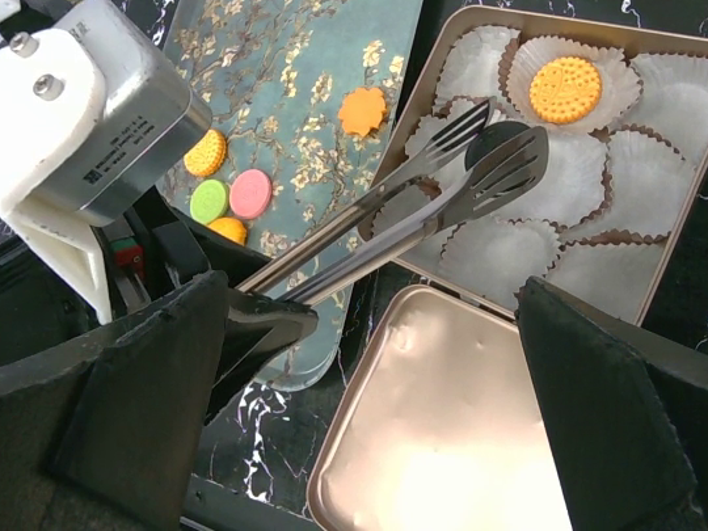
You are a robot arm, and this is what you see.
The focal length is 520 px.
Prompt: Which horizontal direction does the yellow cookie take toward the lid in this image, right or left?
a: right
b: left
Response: b

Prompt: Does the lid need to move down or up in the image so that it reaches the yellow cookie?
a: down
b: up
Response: b

